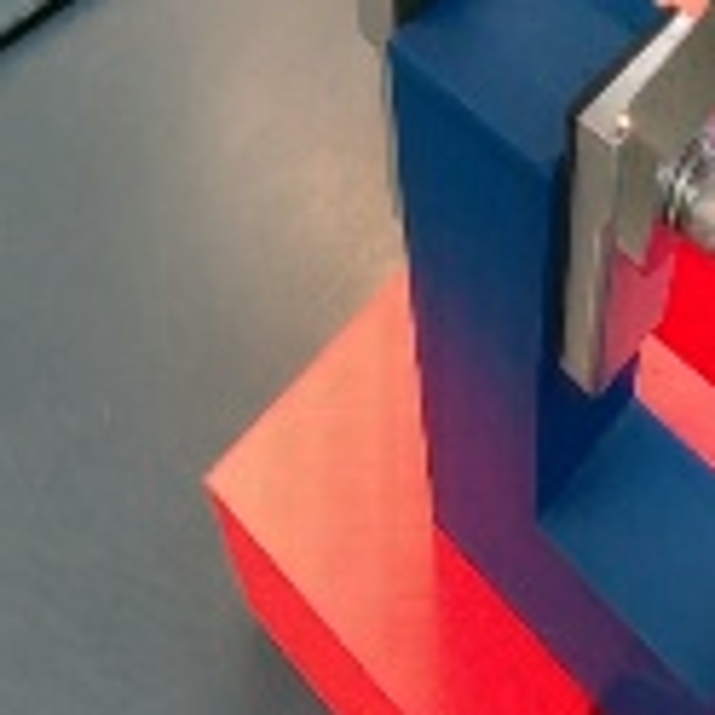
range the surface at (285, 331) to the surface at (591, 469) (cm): 15.2
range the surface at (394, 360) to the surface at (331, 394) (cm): 1.7
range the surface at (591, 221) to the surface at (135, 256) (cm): 23.6
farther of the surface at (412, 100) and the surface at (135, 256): surface at (135, 256)
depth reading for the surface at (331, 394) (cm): 22.5
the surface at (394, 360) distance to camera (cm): 22.8
